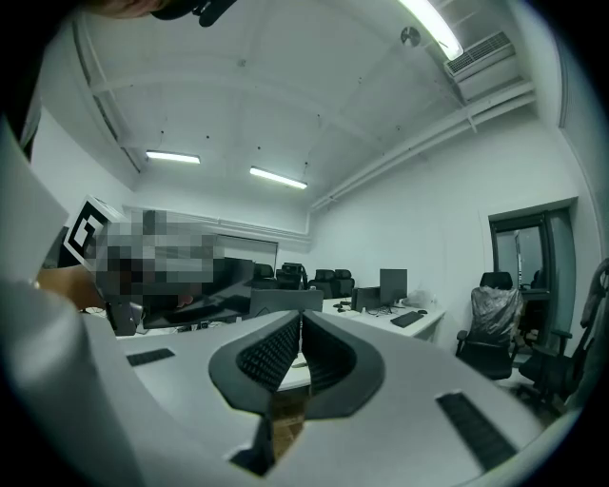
How far back from the lens is the spot at pixel 404,228 (m)? Number only.

1.98

How far is it from the spot at pixel 340,204 over to the spot at pixel 404,228 (m)? Number only.

1.95

Looking at this photo, what's the depth of the spot at pixel 340,204 (m)? Number only.

3.64

What's the straight distance from the spot at pixel 333,205 over to the spot at pixel 255,190 (m)? Number only.

2.27

